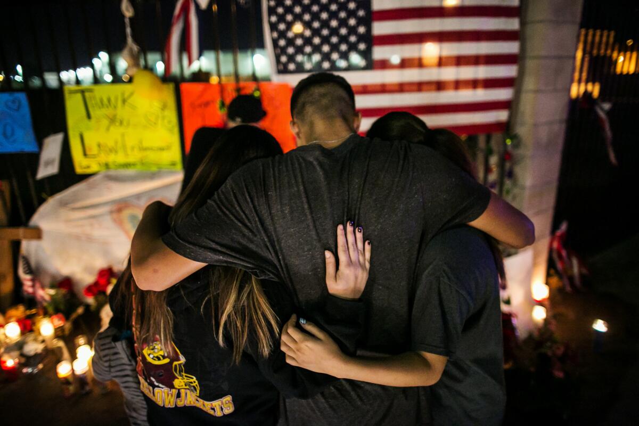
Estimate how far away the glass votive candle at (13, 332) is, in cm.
363.7
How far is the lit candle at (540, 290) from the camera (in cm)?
387.5
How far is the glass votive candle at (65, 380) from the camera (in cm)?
329.5
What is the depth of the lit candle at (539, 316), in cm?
377.9
